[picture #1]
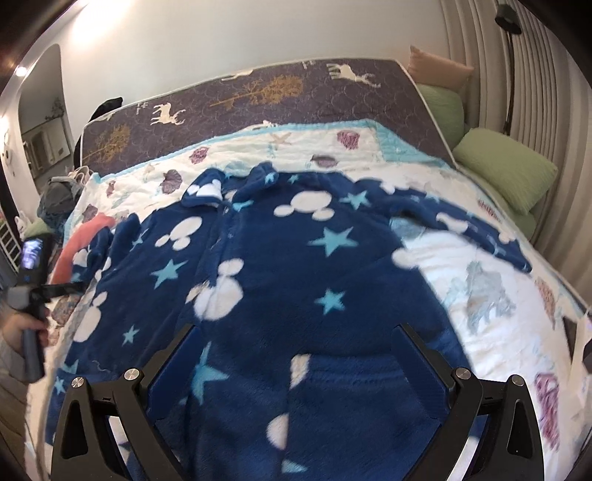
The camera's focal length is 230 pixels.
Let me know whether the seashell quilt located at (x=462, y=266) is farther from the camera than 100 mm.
Yes.
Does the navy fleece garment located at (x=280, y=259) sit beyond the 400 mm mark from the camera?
No.
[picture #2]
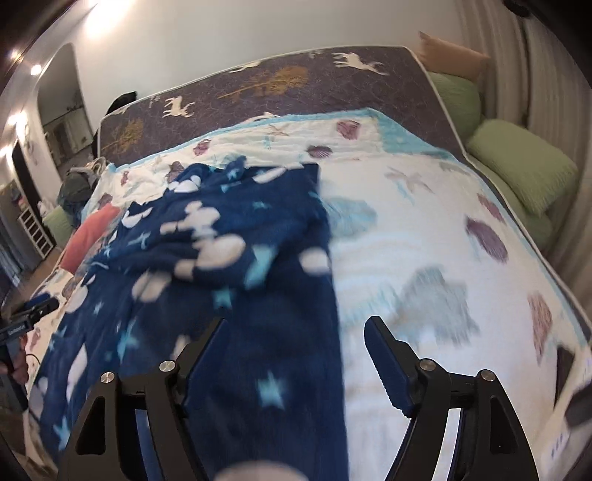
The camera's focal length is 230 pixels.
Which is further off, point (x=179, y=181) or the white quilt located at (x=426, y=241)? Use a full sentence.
In this photo, of point (x=179, y=181) and the white quilt located at (x=426, y=241), the more distant one is point (x=179, y=181).
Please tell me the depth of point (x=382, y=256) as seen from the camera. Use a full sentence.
Seen from the camera, point (x=382, y=256) lies at a depth of 246 mm.
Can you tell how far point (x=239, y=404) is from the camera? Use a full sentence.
From where the picture was taken, point (x=239, y=404) is about 130 mm away.
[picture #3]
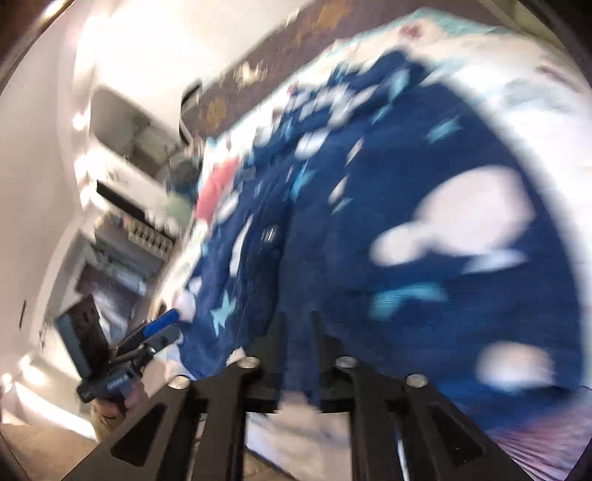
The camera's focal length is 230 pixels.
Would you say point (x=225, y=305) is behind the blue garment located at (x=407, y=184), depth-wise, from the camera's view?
Yes.
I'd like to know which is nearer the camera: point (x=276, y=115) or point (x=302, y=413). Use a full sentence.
In the comparison between point (x=276, y=115) and point (x=302, y=413), the closer to the camera is point (x=302, y=413).
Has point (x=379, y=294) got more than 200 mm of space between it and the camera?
No.
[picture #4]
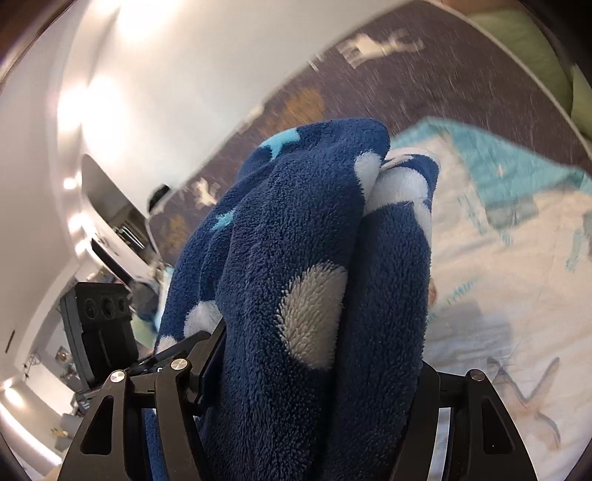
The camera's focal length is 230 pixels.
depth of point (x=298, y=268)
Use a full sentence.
Point (x=298, y=268) appears at a camera distance of 76 mm.
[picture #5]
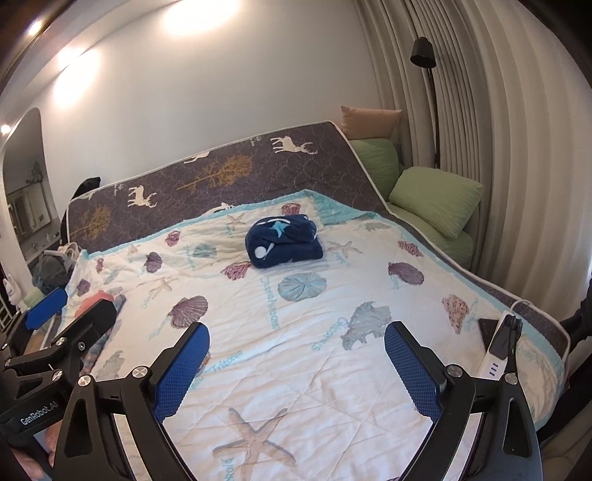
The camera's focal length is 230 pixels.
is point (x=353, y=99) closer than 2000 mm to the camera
Yes.
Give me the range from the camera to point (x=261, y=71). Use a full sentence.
Seen from the camera, point (x=261, y=71) lies at a depth of 1097 mm.
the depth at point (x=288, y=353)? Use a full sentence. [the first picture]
The photo places point (x=288, y=353) at a depth of 165 mm.
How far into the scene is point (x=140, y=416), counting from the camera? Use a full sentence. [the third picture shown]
Point (x=140, y=416) appears at a camera distance of 45 mm.
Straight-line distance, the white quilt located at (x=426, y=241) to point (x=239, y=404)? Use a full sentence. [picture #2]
The estimated distance from point (x=239, y=404) to the white quilt located at (x=426, y=241) is 280 mm.
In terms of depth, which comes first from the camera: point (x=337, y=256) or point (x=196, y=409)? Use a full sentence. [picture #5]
Measured from the camera, the closer of point (x=337, y=256) and point (x=196, y=409) is point (x=196, y=409).
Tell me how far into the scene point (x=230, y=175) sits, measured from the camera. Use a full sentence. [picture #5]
In camera coordinates, point (x=230, y=175) has a depth of 1149 mm.
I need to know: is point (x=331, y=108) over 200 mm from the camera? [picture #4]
Yes.
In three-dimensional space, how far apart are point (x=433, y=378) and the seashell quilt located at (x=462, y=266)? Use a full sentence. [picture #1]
The direct distance between point (x=433, y=378) and the seashell quilt located at (x=462, y=266) works out to 248 mm.
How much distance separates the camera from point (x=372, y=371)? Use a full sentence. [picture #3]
By my estimate, point (x=372, y=371) is 74 mm from the camera.
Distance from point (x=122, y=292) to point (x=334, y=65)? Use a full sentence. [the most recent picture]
The straight-line distance between point (x=334, y=65) and point (x=122, y=292) is 1822 mm.
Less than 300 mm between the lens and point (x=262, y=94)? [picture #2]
No.
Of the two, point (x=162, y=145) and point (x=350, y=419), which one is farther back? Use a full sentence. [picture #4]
When point (x=162, y=145) and point (x=350, y=419) are compared by camera distance, the farther is point (x=162, y=145).
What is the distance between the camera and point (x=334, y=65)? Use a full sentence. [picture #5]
The estimated depth of point (x=334, y=65) from the camera is 1155 mm.
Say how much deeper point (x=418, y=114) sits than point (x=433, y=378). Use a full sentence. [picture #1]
Compared with point (x=433, y=378), point (x=418, y=114) is farther from the lens by 710 mm.
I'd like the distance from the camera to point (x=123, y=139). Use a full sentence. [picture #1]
The photo places point (x=123, y=139) at a depth of 849 mm.
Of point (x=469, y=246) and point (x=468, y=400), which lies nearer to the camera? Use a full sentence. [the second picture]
Of point (x=469, y=246) and point (x=468, y=400), the shallower in depth is point (x=468, y=400).
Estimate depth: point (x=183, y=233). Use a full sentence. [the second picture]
The distance from the camera to point (x=183, y=233) is 264 mm.
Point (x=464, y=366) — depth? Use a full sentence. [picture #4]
The estimated depth of point (x=464, y=366) from the camera is 142 mm.
